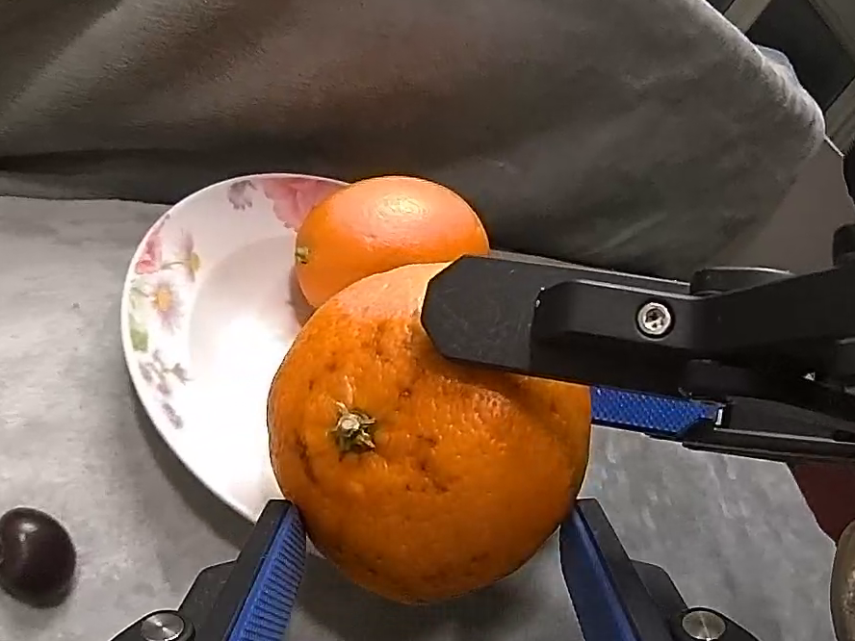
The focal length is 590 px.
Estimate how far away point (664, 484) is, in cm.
28.5
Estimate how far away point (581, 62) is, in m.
0.260
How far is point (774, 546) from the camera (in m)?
0.297
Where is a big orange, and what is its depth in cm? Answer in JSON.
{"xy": [426, 474], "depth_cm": 10.2}
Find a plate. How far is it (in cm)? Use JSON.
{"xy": [212, 308], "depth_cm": 20.2}
